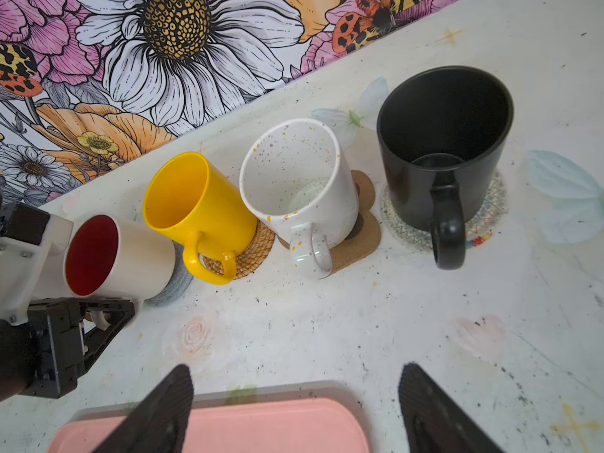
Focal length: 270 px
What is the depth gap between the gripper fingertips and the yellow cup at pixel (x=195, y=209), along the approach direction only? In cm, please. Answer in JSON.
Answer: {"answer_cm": 15.9}
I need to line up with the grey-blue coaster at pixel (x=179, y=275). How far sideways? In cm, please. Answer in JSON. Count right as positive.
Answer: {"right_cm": -14.5}
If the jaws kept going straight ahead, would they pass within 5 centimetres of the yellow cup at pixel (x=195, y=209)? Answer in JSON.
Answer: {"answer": false}
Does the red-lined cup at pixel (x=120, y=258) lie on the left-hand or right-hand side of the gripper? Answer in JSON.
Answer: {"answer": "left"}
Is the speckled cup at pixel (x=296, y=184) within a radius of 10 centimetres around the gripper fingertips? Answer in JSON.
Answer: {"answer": false}
